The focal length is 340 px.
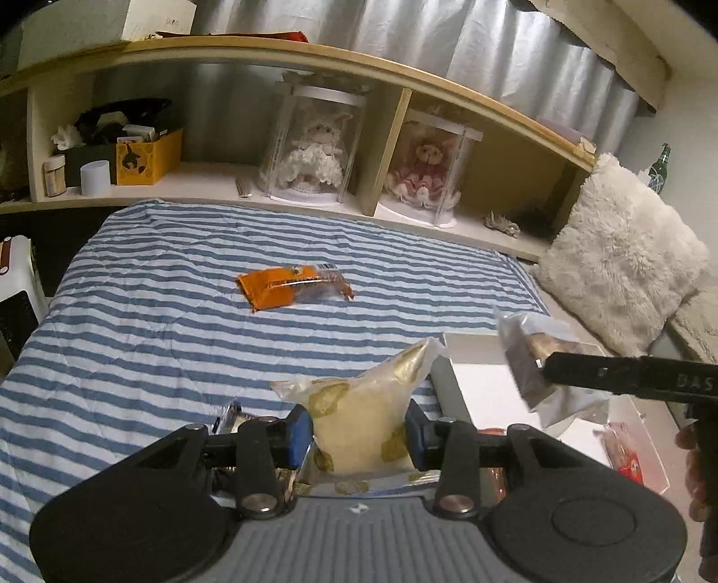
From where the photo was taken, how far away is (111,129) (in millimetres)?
457

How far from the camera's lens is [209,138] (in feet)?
2.245

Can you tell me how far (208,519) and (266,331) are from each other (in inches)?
12.33

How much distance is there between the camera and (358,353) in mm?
376

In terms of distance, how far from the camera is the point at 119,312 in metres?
0.298

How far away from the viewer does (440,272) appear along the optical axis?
1.783ft

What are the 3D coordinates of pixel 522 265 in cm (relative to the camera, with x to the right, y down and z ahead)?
(38.8, -14.5, 71.4)

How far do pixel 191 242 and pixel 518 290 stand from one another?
0.564 metres

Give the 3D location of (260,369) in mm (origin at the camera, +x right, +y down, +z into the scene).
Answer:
(-96, 42, 319)

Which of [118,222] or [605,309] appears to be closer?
[118,222]

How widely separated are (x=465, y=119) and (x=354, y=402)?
63.6 cm

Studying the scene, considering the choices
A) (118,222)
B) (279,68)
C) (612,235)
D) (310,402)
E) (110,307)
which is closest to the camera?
(310,402)

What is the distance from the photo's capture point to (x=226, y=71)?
1.917 ft

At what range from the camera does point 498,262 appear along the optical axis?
64.6 centimetres

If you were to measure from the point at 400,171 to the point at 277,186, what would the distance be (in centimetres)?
26.0

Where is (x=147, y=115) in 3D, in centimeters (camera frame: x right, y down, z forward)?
(-45.4, -45.7, 50.7)

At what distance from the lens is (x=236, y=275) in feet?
1.324

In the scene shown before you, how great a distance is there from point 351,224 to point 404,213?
5.48 inches

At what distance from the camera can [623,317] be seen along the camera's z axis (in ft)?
1.801

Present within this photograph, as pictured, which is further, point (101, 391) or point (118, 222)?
point (118, 222)

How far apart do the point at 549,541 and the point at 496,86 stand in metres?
1.022

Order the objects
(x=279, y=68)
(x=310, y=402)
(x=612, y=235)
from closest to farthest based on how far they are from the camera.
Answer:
(x=310, y=402)
(x=612, y=235)
(x=279, y=68)
